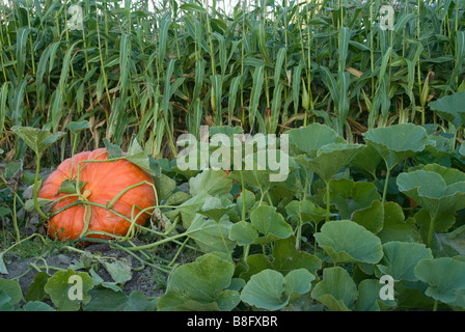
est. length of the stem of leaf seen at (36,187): 0.26m.
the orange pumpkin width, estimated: 0.44m.
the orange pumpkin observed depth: 3.01m.
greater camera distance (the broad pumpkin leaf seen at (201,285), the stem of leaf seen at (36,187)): The stem of leaf.
